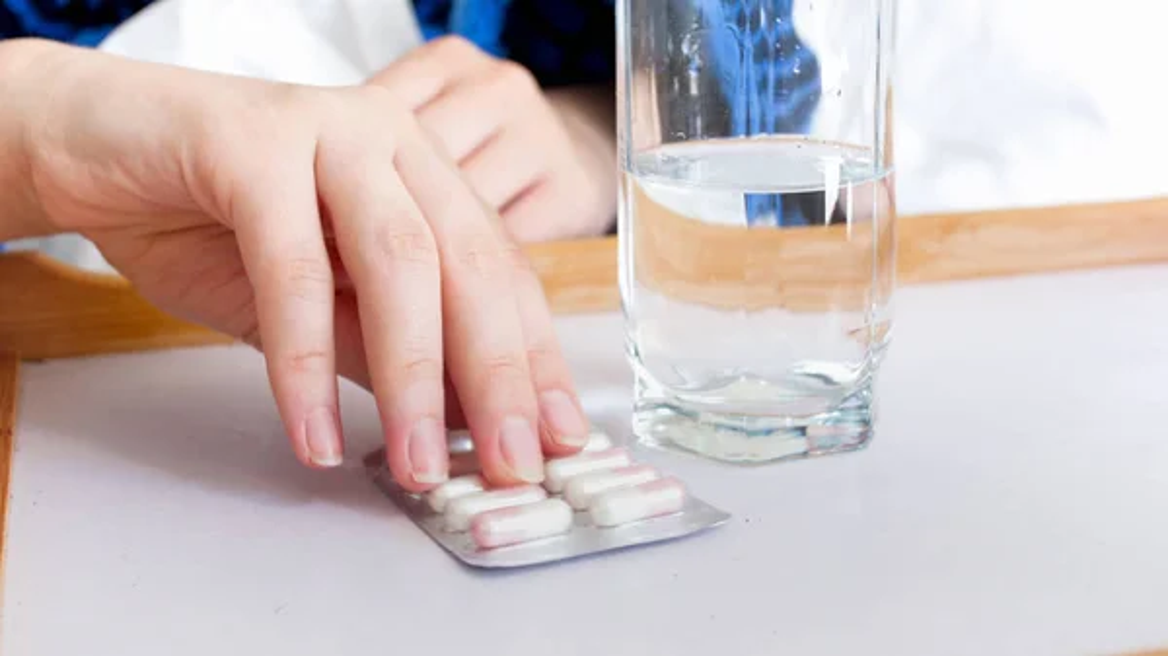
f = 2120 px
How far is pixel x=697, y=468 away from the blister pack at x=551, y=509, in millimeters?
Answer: around 58 millimeters
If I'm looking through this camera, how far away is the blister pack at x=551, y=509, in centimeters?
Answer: around 47.5 centimeters
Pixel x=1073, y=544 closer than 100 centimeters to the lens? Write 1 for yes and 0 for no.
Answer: 1
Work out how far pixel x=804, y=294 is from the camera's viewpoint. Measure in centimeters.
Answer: around 51.7 centimeters
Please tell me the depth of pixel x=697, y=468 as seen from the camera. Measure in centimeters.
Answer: around 52.0 centimeters
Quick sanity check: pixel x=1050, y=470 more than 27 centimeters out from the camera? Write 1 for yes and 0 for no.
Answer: 1
